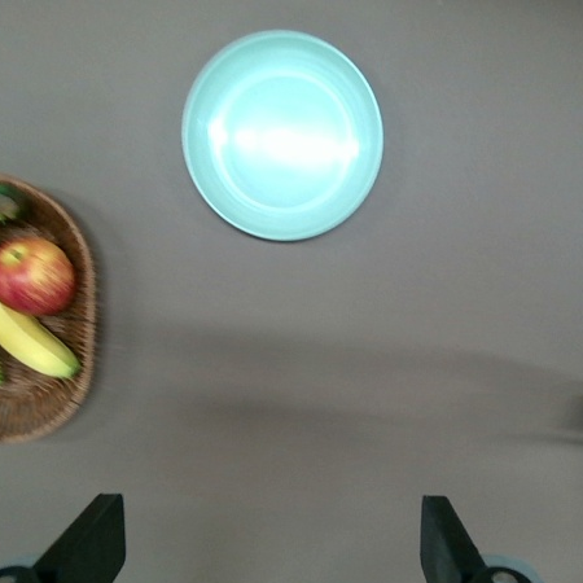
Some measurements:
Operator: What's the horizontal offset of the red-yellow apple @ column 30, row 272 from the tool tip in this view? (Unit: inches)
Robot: The side-to-side move that centers the gripper on the red-yellow apple @ column 30, row 272 is 9.8 in left.
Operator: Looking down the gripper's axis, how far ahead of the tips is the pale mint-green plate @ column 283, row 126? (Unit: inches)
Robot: Only counting the approach direction, the pale mint-green plate @ column 283, row 126 is forward of the fingertip plane by 14.6 in.
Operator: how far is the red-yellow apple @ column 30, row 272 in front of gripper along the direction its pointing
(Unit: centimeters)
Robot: In the pointing direction, the distance still to close between the jaws and the red-yellow apple @ column 30, row 272 is 31.0 cm.
